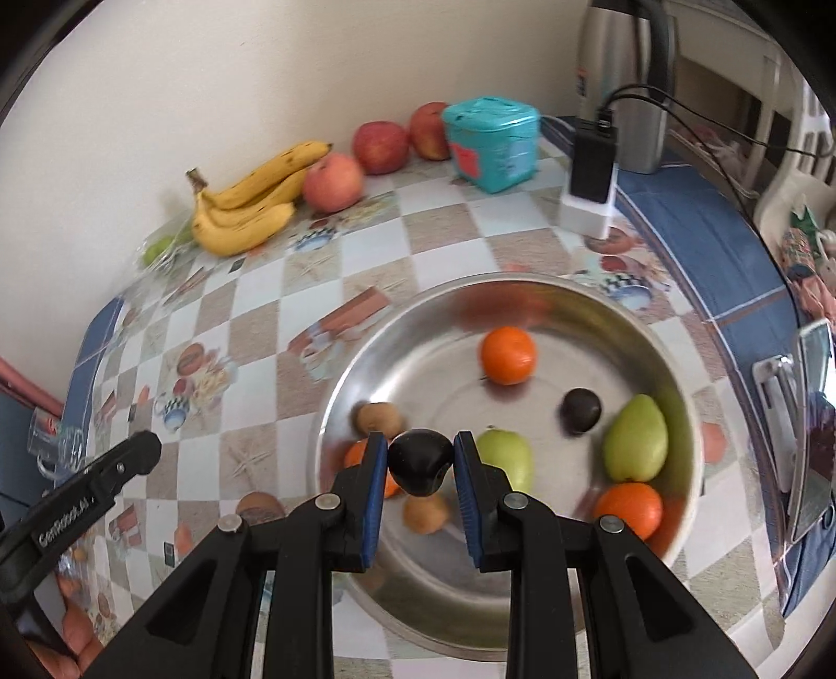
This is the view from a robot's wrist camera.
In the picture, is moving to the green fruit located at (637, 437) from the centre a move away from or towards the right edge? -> towards
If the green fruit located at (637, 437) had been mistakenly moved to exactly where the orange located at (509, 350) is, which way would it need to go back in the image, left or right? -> right
